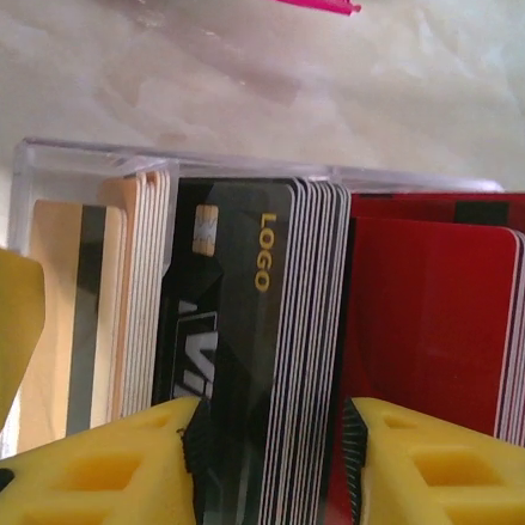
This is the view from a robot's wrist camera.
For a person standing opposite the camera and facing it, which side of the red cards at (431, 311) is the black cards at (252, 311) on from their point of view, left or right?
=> right
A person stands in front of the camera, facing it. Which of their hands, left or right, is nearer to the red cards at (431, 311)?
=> left
